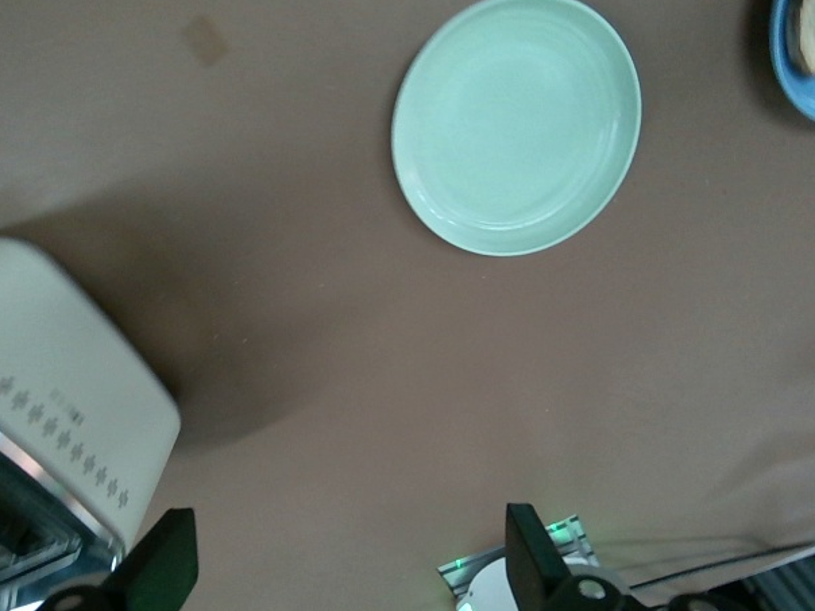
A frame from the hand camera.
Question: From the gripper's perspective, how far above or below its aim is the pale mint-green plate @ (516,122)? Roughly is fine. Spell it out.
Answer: two hundred millimetres up

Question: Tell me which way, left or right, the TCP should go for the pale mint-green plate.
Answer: right

